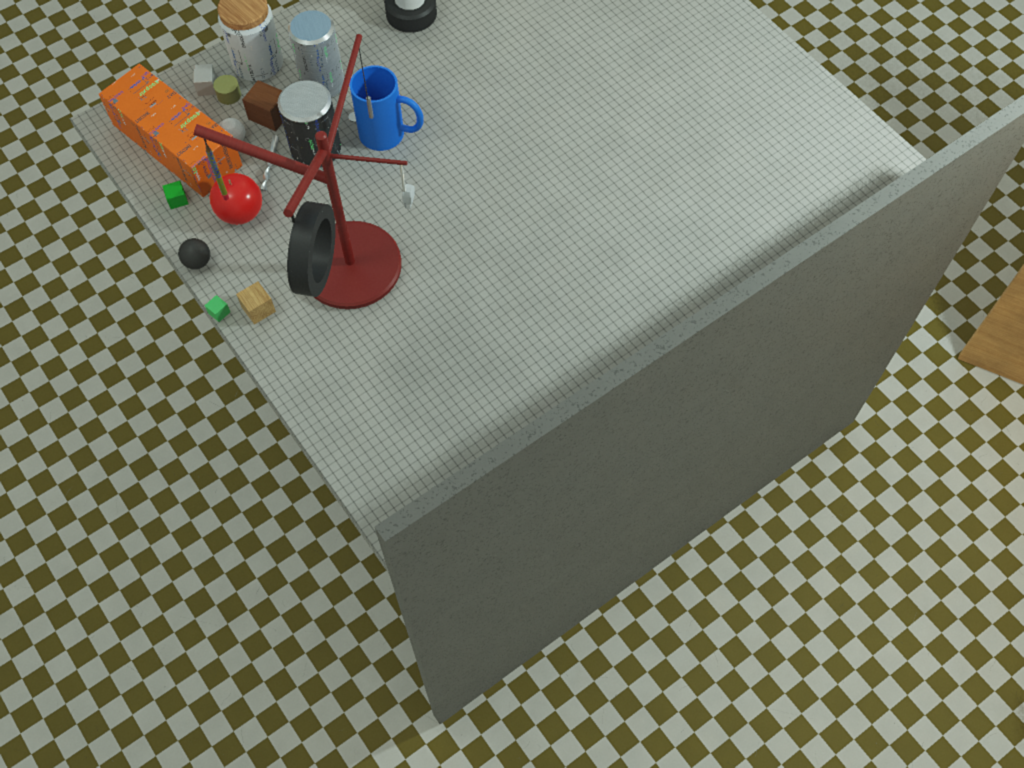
From where the camera stands, is the block near (204, 79) or the surface at (755, 510) closer?
A: the block near (204, 79)
B: the surface at (755, 510)
Answer:
A
which one closer to camera, the jar near (250, 38) or the surface at (549, 668)?
A: the surface at (549, 668)
B: the jar near (250, 38)
Answer:
B
Let me know the depth of the mug near (384, 110).
A: 0.5 m
B: 1.6 m
C: 0.7 m
D: 1.1 m
Answer:
B
Please tell me whether the surface at (637, 579) or the surface at (730, 260) is farther from the camera.
A: the surface at (730, 260)
B: the surface at (637, 579)
Answer:
B
Camera distance of the cube near (217, 308)?
A: 2.4 m
B: 1.5 m
Answer:
B
